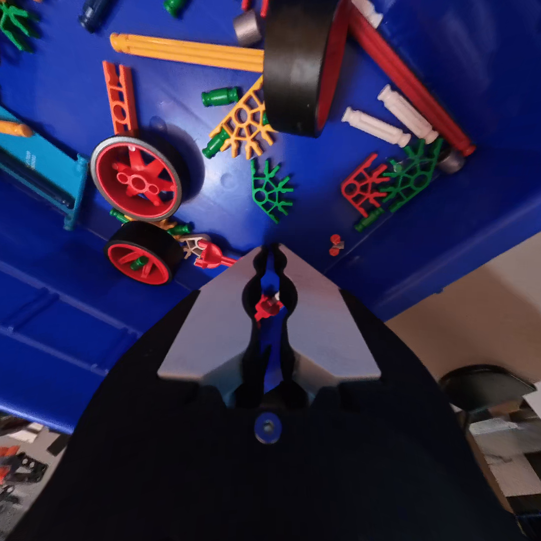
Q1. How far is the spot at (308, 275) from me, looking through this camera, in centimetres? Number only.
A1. 10.4

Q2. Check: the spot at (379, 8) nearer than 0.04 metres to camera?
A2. No

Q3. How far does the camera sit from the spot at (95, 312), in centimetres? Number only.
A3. 13.4

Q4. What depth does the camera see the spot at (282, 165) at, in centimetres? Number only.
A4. 12.5

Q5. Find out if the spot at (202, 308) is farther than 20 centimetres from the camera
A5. No

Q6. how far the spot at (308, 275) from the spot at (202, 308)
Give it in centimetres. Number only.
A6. 4.8

